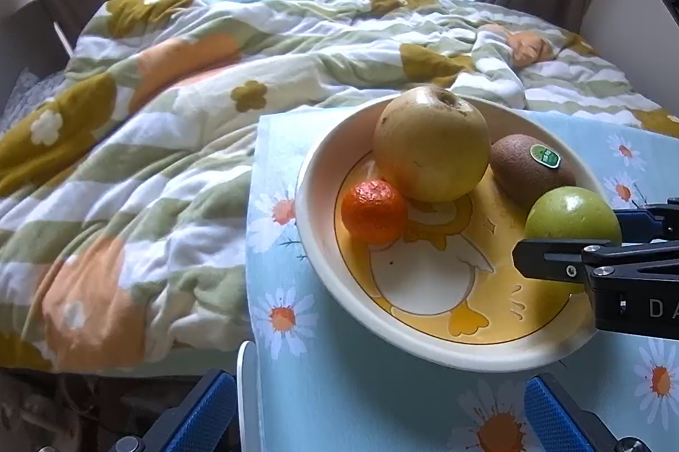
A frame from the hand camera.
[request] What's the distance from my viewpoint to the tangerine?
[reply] I'd say 17.0 cm.
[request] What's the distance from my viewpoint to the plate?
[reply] I'd say 15.4 cm.
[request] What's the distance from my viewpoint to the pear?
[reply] I'd say 16.9 cm.
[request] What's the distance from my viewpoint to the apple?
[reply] I'd say 14.8 cm.
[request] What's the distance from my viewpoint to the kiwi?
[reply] I'd say 19.1 cm.
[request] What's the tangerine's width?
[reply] About 3.5 cm, judging by the image.
